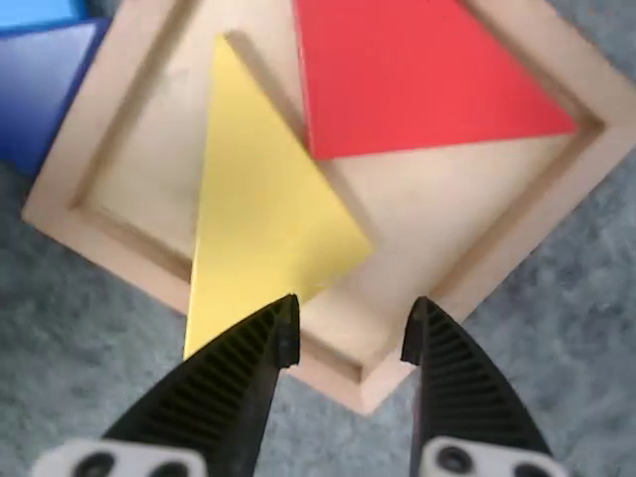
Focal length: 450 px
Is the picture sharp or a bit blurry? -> It is a bit blurry, with soft edges.
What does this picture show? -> A gripper's two black fingers are over a light wooden tray holding flat yellow and red pieces, with blue pieces beside it on a mottled grey surface.
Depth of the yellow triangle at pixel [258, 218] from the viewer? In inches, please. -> 5.3 inches
